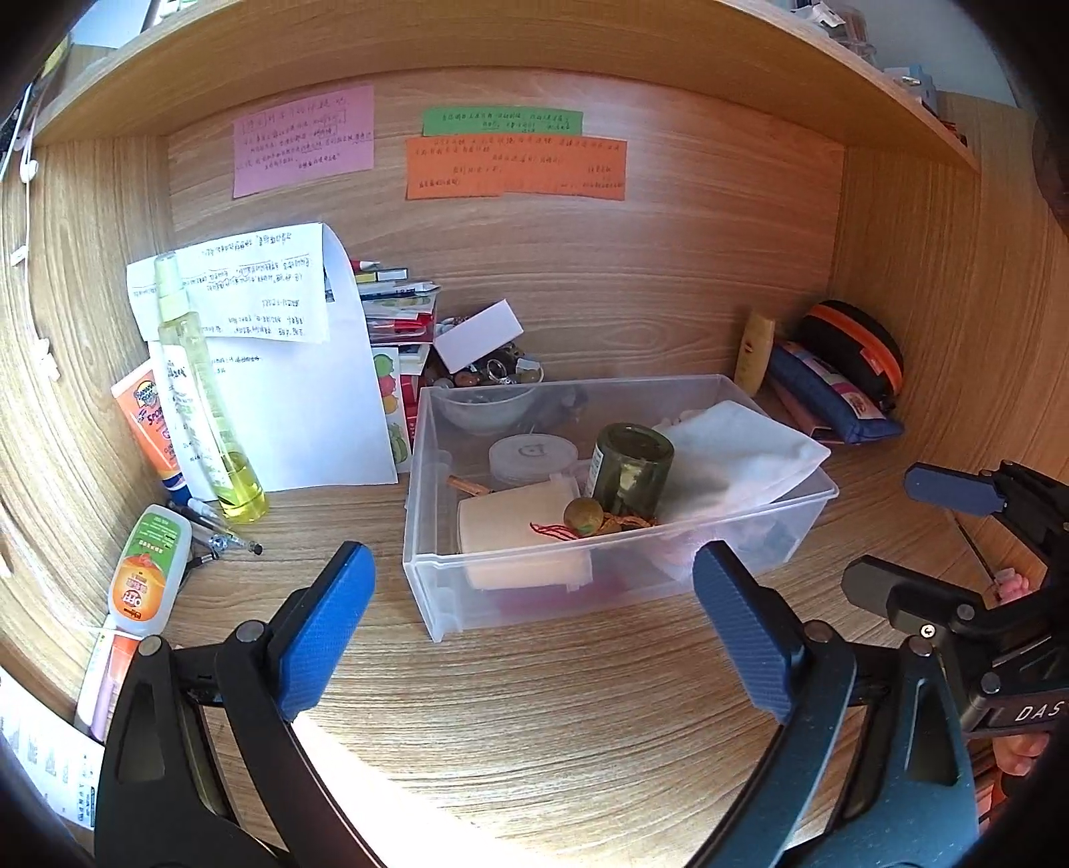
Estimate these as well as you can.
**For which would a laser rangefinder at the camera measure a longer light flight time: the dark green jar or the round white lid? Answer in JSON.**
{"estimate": "the round white lid"}

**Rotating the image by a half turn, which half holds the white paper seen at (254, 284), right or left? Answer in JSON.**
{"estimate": "right"}

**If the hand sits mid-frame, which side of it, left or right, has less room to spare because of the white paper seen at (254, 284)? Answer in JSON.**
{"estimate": "left"}

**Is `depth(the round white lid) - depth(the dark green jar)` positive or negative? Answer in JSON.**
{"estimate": "positive"}

